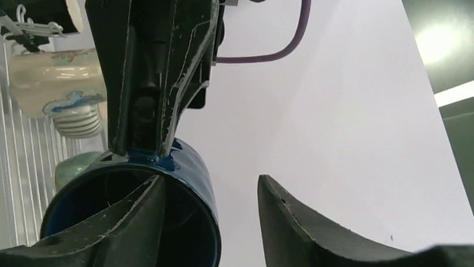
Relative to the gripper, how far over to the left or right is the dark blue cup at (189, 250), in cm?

left by 1.3 cm

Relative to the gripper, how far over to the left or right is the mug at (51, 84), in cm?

left by 22.1 cm

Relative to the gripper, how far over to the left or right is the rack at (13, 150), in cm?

left by 30.5 cm

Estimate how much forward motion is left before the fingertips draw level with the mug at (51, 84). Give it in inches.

9.7 in

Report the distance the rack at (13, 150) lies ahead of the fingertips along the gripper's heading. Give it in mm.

208 mm

